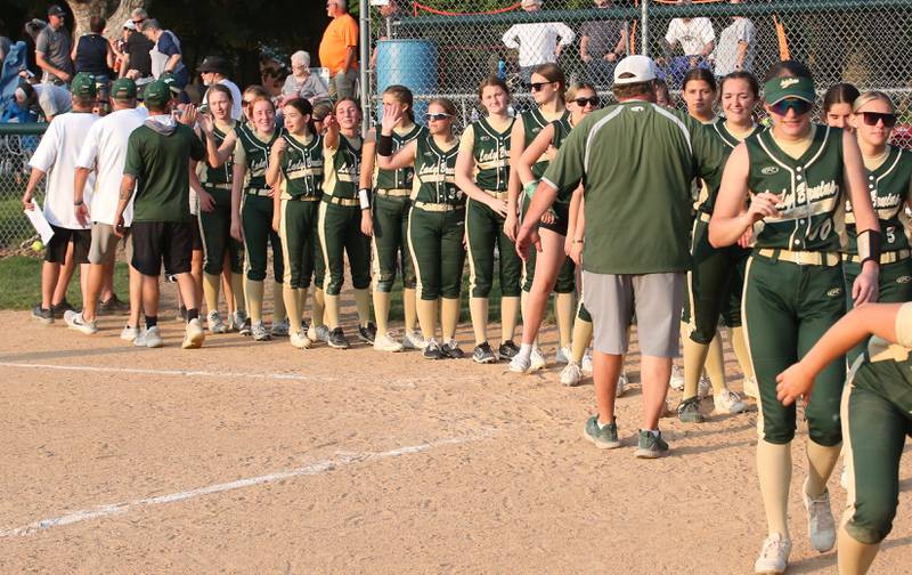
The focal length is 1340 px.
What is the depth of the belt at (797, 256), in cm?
570.1
